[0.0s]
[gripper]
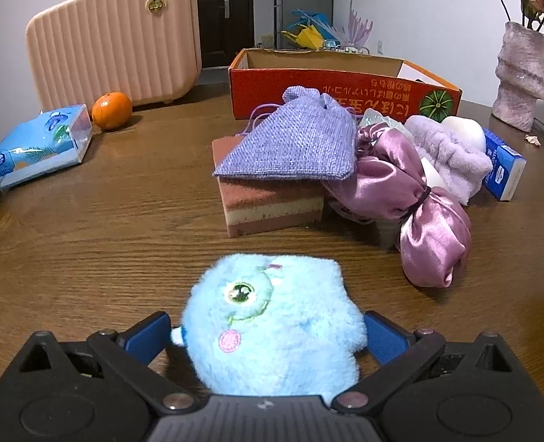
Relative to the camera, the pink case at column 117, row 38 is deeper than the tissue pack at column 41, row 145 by 8.6 cm.
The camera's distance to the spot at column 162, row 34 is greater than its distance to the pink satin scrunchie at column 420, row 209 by 20.7 cm.
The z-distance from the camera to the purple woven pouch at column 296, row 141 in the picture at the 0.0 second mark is 17.9 cm.
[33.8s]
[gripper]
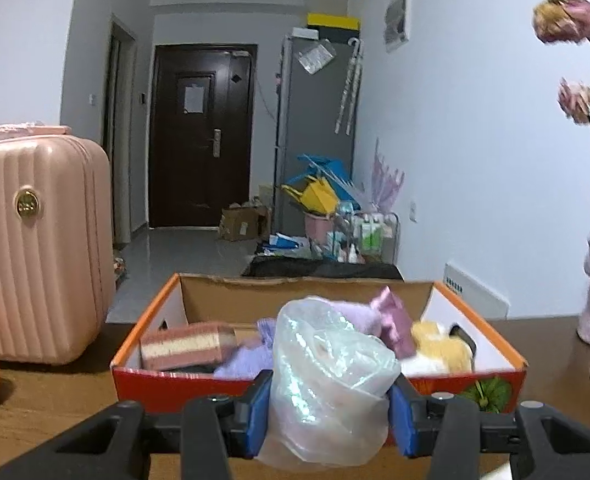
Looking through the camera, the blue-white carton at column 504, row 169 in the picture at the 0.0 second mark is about 23.4 cm away.
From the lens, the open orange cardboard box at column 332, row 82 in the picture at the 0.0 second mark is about 34.4 cm away.
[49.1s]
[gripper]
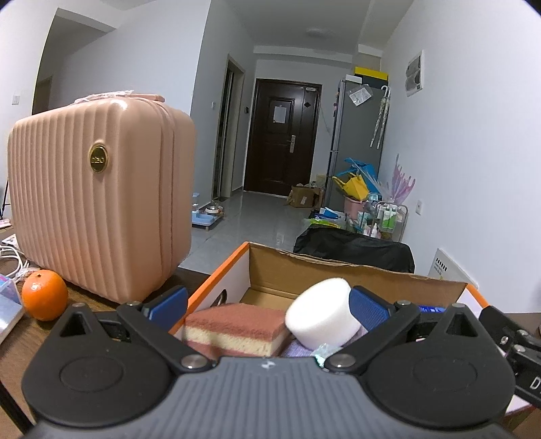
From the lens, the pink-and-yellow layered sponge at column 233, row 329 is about 16.7 cm away.
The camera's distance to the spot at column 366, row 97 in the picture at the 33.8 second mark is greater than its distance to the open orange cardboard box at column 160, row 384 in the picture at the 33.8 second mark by 236.0 cm.
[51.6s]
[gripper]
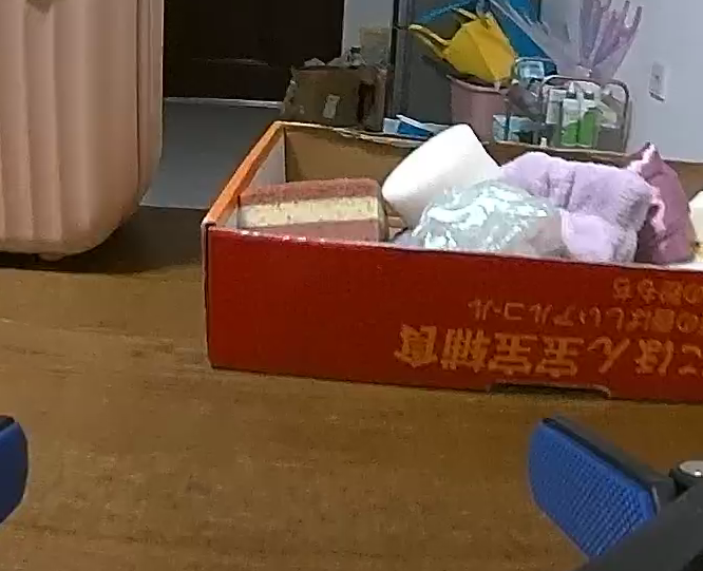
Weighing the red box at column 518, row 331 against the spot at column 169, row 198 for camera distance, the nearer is the red box at column 518, row 331.
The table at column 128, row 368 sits 35.7 cm from the camera.
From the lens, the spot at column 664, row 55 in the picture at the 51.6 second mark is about 172.8 cm away.
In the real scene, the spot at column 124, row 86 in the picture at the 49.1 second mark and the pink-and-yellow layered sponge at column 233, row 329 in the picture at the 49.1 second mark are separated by 309.9 cm, point to point.
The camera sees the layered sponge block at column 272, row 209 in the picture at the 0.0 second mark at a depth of 20.2 cm.
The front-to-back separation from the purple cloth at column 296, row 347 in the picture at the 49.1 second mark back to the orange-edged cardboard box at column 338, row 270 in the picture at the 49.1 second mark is 12.9 cm.
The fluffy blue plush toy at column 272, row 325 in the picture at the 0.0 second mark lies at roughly 11.6 cm from the camera.
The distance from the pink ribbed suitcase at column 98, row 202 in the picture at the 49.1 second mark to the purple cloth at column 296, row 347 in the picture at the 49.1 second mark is 22.4 cm.
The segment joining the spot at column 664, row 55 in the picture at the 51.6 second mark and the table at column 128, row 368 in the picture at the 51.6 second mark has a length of 171.7 cm.
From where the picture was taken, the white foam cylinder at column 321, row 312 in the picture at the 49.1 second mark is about 17.9 cm away.
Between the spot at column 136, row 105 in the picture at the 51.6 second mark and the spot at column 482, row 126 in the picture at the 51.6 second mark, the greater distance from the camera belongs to the spot at column 482, row 126 in the picture at the 51.6 second mark.
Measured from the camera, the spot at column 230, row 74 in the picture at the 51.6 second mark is 466.7 cm away.
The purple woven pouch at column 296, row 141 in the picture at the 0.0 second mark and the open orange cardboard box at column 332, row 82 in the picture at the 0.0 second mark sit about 21.7 cm from each other.
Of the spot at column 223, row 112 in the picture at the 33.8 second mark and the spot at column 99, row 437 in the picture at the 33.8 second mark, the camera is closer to the spot at column 99, row 437 in the picture at the 33.8 second mark.
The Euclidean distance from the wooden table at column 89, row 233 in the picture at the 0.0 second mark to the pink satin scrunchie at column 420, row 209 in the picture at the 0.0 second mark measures 24.5 cm.
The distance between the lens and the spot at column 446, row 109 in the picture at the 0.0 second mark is 35.7 cm.
